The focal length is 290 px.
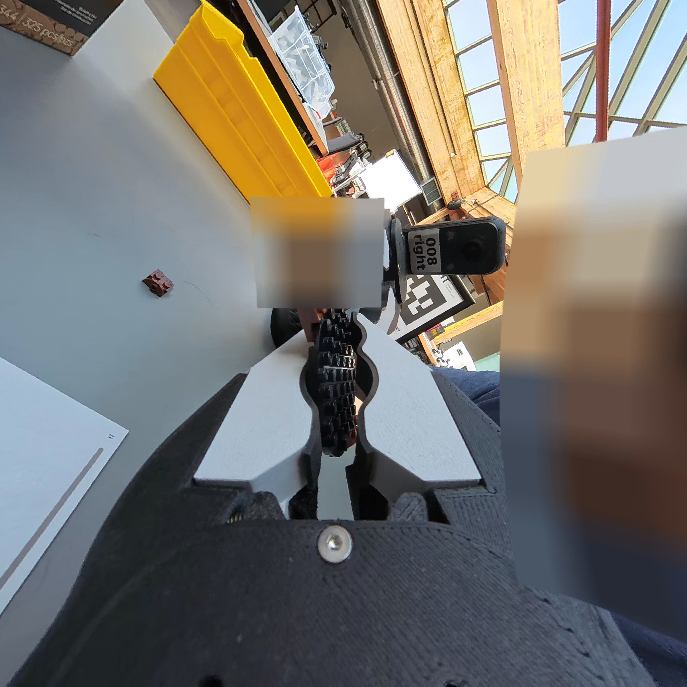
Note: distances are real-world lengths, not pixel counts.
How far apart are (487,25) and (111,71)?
7041mm

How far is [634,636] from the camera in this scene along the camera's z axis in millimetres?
209

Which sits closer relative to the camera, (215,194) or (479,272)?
(479,272)

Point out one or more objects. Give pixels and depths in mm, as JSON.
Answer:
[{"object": "round black studded Lego plate", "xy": [336, 386], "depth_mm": 112}, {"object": "yellow bin", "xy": [238, 111], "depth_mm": 375}]

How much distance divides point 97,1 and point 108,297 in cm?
23.3

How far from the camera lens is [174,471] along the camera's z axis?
0.07m

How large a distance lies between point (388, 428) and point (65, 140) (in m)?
0.29

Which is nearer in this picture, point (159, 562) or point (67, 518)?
point (159, 562)

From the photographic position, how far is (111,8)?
22.6 cm

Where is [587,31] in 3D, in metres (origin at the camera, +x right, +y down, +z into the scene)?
(3.388, -4.333, 4.005)

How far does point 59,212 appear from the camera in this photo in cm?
17.7

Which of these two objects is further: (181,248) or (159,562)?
(181,248)

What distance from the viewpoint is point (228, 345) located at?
262 millimetres

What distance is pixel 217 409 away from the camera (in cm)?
8.2

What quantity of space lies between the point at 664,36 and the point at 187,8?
6412 mm

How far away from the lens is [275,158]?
410 millimetres

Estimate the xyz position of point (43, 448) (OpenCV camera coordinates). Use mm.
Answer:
(-129, 45, 124)

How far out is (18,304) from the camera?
138 mm
